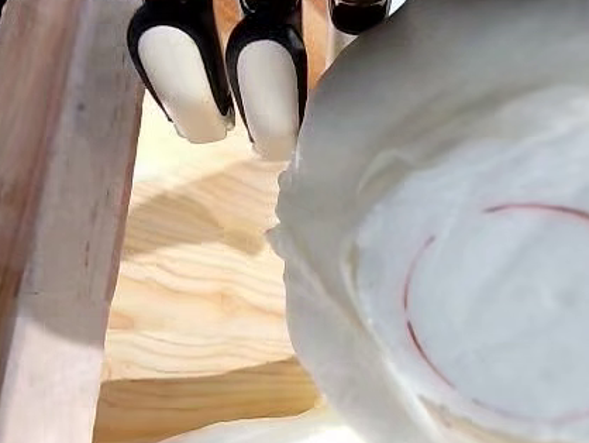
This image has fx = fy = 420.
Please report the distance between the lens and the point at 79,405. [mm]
Approximately 105 millimetres.

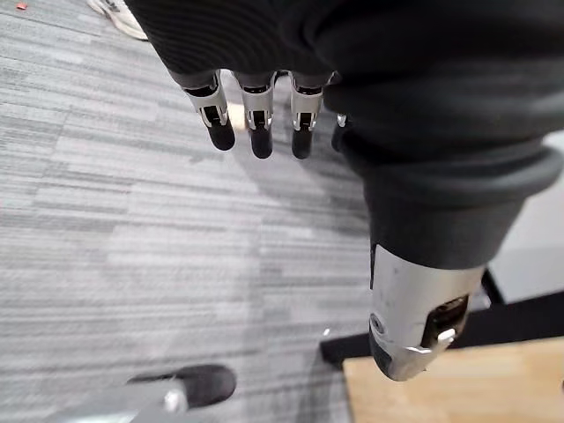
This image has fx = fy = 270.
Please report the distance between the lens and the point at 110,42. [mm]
Approximately 810 millimetres.

